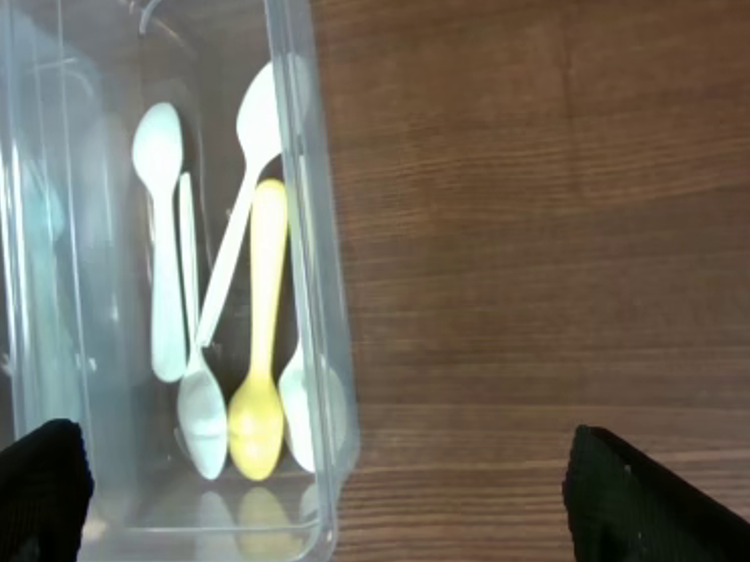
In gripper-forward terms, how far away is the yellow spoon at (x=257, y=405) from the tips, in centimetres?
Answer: 20cm along the approach axis.
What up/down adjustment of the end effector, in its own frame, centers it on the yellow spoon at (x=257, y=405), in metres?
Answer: In the end effector's frame, the vertical correction needed to align with the yellow spoon at (x=257, y=405) is 0.16m down.
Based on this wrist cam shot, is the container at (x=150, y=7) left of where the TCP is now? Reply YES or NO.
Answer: YES
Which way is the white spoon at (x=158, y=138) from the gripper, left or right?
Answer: Left, I think.
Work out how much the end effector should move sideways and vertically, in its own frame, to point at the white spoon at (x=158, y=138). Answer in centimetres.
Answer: The alignment correction needed for the white spoon at (x=158, y=138) in gripper coordinates is 10cm left and 5cm down.
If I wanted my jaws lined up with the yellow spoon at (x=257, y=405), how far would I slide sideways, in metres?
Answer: 0.04m left to line up with the yellow spoon at (x=257, y=405).
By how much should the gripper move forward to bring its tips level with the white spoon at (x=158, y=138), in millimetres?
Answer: I'd say 289mm.
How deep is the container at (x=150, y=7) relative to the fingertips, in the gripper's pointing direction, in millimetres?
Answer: 340mm or so.
